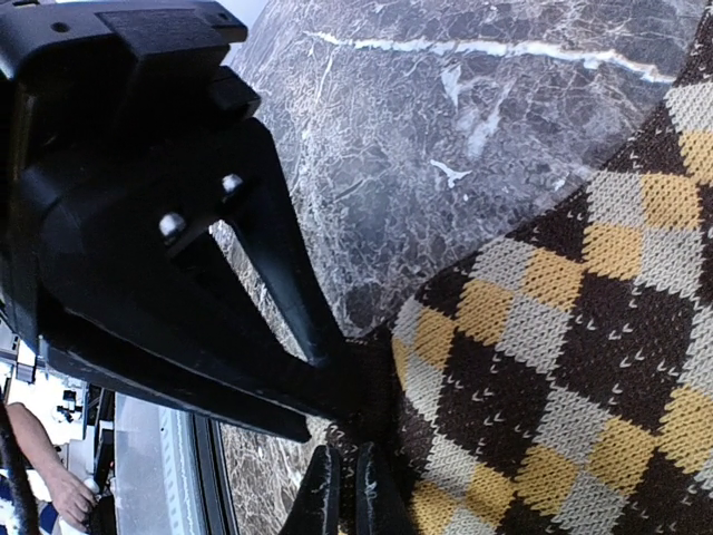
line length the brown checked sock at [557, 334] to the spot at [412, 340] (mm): 36
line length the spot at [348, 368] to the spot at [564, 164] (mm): 76
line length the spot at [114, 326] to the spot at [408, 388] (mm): 67
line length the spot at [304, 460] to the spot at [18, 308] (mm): 109
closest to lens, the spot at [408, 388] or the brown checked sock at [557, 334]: brown checked sock at [557, 334]
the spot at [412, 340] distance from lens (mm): 91
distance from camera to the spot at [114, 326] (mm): 61
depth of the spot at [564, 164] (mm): 80
